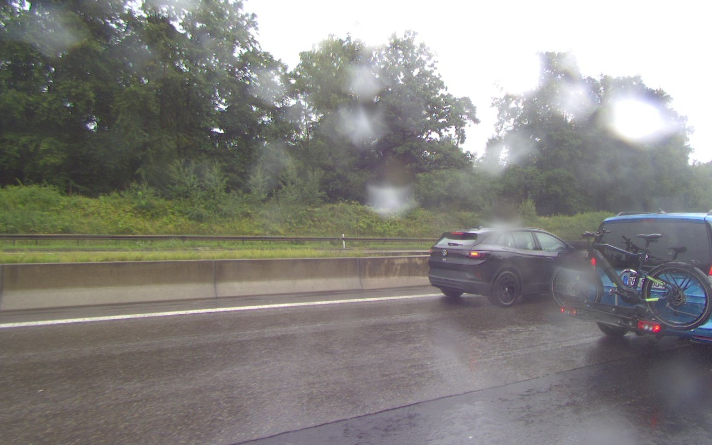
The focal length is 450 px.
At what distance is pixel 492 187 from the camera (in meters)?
64.1

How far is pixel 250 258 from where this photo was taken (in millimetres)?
9932

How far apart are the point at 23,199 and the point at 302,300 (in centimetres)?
2885

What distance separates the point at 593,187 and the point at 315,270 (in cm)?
7348

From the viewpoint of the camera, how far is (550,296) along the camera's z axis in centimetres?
578

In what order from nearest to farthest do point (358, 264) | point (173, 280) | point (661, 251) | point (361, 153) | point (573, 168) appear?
point (661, 251)
point (173, 280)
point (358, 264)
point (361, 153)
point (573, 168)

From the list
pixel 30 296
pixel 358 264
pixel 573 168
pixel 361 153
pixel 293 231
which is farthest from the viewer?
pixel 573 168

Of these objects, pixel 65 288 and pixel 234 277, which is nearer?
pixel 65 288

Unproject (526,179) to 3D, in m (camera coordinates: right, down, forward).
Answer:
(24.02, -5.82, 62.60)

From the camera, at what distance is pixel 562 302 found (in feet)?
18.3

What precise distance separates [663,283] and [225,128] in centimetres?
5133

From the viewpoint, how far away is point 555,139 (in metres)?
66.6

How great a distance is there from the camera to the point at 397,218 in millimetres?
44276

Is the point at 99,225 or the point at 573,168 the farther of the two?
the point at 573,168

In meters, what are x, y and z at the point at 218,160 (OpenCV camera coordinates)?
(-13.64, -5.94, 45.49)

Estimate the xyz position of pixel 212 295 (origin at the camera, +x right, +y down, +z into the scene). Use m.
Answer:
(-2.95, 1.45, 9.34)

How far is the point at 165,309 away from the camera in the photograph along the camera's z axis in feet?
29.2

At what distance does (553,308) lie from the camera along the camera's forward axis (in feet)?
18.1

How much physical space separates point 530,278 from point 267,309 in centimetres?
607

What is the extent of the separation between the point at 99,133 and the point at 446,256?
124ft

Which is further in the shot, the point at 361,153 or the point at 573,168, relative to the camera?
the point at 573,168

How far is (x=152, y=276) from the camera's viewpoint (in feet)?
29.6

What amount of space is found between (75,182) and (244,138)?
17.1m
